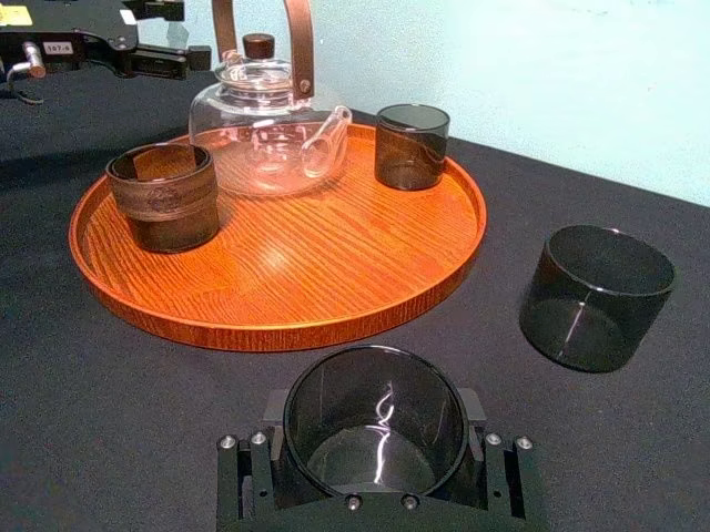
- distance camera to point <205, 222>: 31.9 cm
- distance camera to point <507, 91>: 47.8 cm
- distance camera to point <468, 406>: 16.8 cm
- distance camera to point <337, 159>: 38.8 cm
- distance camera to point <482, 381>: 24.0 cm
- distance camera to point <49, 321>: 26.7 cm
